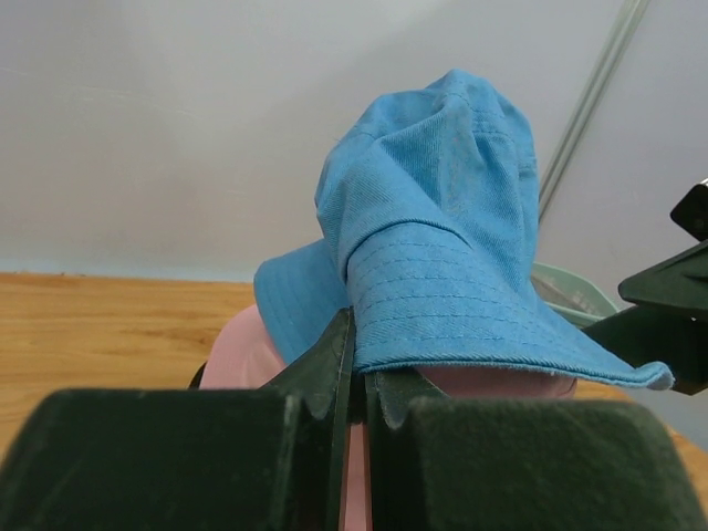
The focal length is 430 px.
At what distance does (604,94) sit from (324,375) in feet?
3.320

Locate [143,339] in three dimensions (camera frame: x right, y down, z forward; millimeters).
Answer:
(-251, 80, 495)

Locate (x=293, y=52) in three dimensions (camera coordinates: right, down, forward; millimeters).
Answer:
(-94, -302, 598)

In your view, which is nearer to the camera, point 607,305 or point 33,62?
point 33,62

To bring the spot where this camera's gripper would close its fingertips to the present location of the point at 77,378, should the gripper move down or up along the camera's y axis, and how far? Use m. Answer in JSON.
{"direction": "down", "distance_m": 0.087}

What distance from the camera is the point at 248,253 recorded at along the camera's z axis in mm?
706

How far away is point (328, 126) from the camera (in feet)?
2.204

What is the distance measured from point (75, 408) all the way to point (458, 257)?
10.2 centimetres

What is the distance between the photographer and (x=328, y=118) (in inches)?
26.23

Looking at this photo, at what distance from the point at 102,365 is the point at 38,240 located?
0.235m

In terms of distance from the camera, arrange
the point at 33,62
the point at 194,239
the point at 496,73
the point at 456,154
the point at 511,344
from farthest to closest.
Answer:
1. the point at 496,73
2. the point at 194,239
3. the point at 33,62
4. the point at 456,154
5. the point at 511,344

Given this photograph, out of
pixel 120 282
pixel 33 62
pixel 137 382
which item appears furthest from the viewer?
pixel 120 282

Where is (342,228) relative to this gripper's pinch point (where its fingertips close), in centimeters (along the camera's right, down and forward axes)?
(-0.6, -3.3, 0.1)

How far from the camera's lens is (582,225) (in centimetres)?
89.9

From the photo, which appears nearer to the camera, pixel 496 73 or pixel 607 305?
pixel 607 305

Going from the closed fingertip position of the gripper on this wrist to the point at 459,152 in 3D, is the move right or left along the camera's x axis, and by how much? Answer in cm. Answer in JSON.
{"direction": "right", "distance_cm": 3.8}

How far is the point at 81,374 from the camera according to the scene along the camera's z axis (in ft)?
1.376

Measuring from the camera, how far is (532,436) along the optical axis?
0.108 ft

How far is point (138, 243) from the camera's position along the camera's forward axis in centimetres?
61.5

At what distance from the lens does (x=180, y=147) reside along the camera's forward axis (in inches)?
23.05

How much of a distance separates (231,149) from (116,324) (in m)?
0.282

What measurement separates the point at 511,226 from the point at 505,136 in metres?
0.040

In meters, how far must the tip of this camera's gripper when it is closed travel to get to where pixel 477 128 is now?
0.091

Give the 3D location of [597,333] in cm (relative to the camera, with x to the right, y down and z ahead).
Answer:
(15.8, 4.3, 28.5)

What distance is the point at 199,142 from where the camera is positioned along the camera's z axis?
59.3 centimetres

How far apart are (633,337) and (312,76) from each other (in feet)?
1.754
